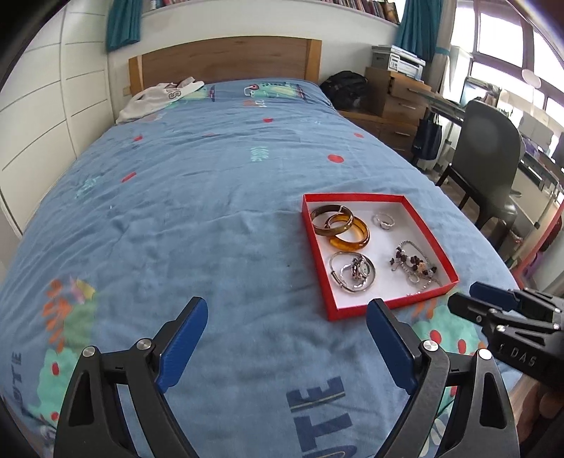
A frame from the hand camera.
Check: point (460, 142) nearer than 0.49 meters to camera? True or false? false
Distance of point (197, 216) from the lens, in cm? 34.4
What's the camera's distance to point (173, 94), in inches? 38.9
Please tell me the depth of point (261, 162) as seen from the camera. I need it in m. 0.496
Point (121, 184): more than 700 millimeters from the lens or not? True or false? false
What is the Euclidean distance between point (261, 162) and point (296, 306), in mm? 370
